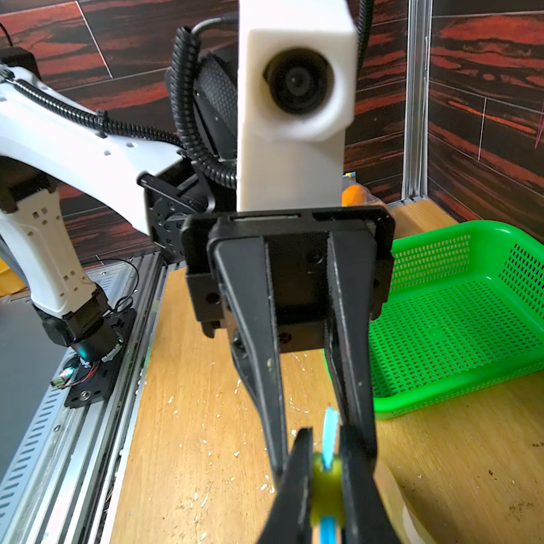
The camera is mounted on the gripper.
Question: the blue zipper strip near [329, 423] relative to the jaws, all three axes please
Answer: 0.3 cm right, 0.7 cm up, 0.1 cm forward

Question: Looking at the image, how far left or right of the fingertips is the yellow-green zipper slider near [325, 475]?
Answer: 0.2 cm right

